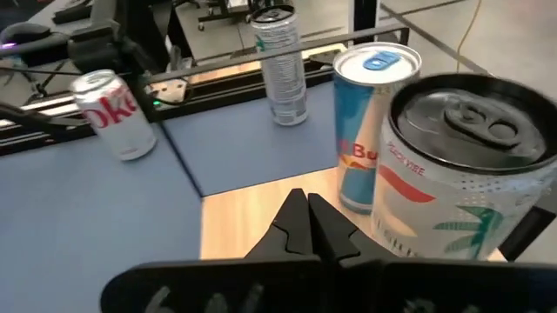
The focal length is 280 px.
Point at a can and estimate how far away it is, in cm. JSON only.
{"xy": [376, 66], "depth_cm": 17.1}
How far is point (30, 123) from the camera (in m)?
0.47
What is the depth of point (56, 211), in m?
0.38
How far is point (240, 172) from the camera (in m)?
0.38
